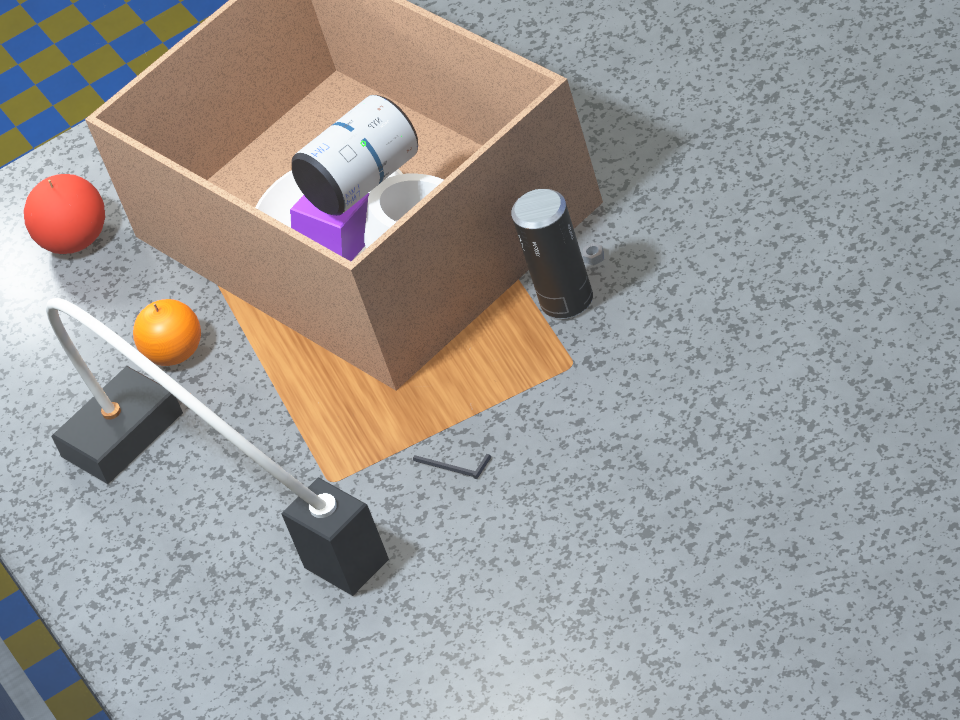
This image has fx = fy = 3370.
Question: Given 5.9 metres, is the hex key located at [453, 467] nearer the camera than that? Write 1 for yes and 0 for no.
Answer: 1

Question: Estimate depth: point [389, 618]. (Unit: m) Reply in plain English.
Answer: Maybe 3.07 metres.

Question: From where this photo was taken, how far away is the can located at [552, 253] (m)? Reply in plain English.
Answer: About 3.21 metres from the camera.

